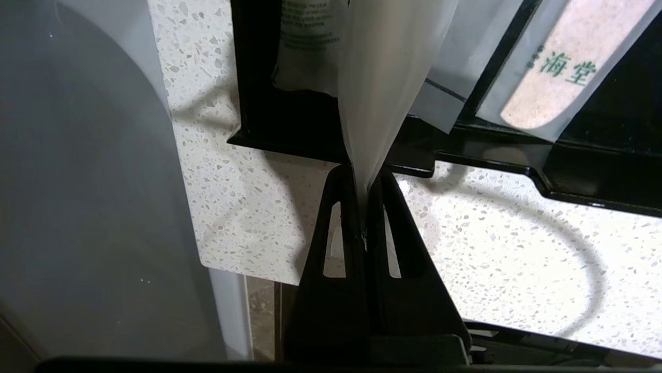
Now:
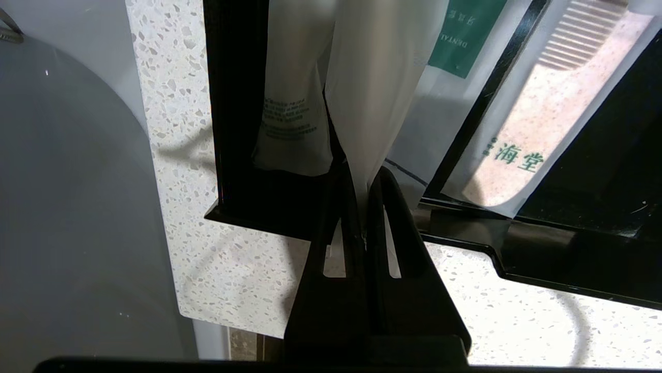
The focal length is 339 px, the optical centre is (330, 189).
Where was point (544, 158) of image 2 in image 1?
[597, 68]
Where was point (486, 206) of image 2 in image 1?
[526, 129]
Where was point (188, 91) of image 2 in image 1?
[201, 15]
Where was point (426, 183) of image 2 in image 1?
[463, 100]
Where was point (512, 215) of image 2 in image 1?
[553, 139]
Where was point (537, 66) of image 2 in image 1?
out of view
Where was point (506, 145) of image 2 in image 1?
[554, 54]
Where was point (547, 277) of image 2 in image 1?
[597, 196]
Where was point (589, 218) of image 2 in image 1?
[641, 139]
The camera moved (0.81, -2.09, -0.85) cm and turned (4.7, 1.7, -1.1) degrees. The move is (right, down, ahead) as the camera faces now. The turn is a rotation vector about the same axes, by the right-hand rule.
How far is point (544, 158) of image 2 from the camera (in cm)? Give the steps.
Match in image 1: (597, 68)
Lens distortion: small
With the camera's turn undone = (597, 68) rotated by (-4.7, -1.7, 1.1) degrees = (577, 106)
Disparity in y = 106 − 158 = -52 px
Pixels from centre = 106 − 189 = -83 px
Depth = (focal length × move down − pixels from centre × move ahead) ÷ disparity = (339 × (-2.09) − (-83) × (-0.85)) ÷ (-52) = (-708.51 − 70.55) ÷ (-52) = -779.06 ÷ (-52) = 15.0 cm
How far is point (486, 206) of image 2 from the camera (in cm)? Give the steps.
Match in image 1: (526, 129)
Lens distortion: small
With the camera's turn undone = (526, 129) rotated by (-4.7, -1.7, 1.1) degrees = (512, 162)
Disparity in y = 162 − 206 = -44 px
Pixels from centre = 162 − 189 = -27 px
Depth = (focal length × move down − pixels from centre × move ahead) ÷ disparity = (339 × (-2.09) − (-27) × (-0.85)) ÷ (-44) = (-708.51 − 22.95) ÷ (-44) = -731.46 ÷ (-44) = 16.6 cm
